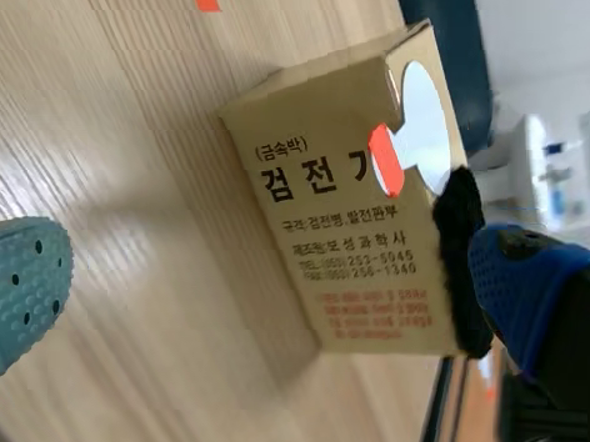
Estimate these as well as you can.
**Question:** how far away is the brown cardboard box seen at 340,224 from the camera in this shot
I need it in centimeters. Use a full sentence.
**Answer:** The brown cardboard box seen at 340,224 is at a depth of 27.6 cm.

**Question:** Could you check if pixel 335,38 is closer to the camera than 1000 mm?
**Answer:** Yes.

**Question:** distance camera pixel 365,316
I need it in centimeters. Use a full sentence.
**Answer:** The distance from the camera to pixel 365,316 is 30.1 cm.

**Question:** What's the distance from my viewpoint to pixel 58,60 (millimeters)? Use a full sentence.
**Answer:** Relative to the camera, pixel 58,60 sits at a depth of 199 mm.

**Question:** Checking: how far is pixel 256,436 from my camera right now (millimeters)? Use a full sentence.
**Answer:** The z-distance from the camera to pixel 256,436 is 272 mm.

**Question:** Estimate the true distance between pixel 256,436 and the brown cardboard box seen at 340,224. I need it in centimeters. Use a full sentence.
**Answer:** A straight line from pixel 256,436 to the brown cardboard box seen at 340,224 would be 12.8 cm long.

